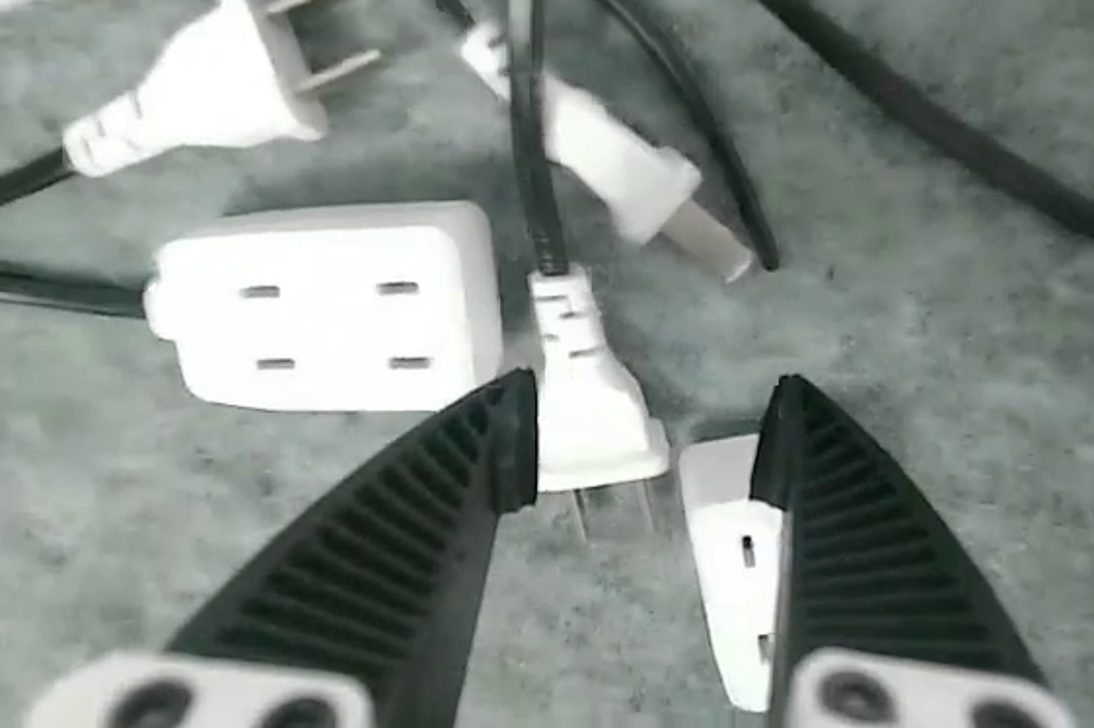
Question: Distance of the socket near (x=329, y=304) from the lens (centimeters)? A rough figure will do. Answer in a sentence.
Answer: The socket near (x=329, y=304) lies at roughly 14 centimeters from the camera.

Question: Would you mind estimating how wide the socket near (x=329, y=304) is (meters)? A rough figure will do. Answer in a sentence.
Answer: The physical width of the socket near (x=329, y=304) comes out to 0.03 meters.

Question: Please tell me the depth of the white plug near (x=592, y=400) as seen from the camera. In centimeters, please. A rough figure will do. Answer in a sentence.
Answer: Measured from the camera, the white plug near (x=592, y=400) is 16 centimeters away.

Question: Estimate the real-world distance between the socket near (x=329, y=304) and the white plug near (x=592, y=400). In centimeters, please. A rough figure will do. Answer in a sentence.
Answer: Taking depth into account, the socket near (x=329, y=304) and the white plug near (x=592, y=400) are 5 centimeters apart.

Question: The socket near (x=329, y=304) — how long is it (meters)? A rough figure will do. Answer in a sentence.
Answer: The maximum extent of the socket near (x=329, y=304) is roughly 0.06 meters.

